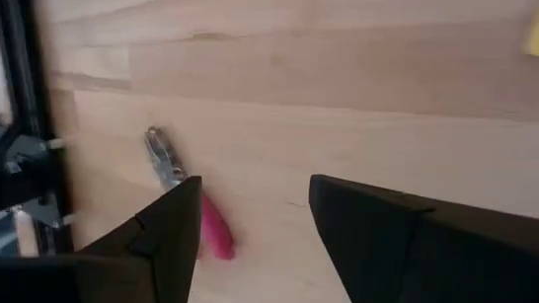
- How far does the arm still need to advance before the fingertips are even with the pliers?
A: 0.07m
B: 0.11m
C: 0.17m
D: 0.05m
- C: 0.17m
- Figure out whether the pliers lies left or right of the hand.
A: right
B: left
- B: left
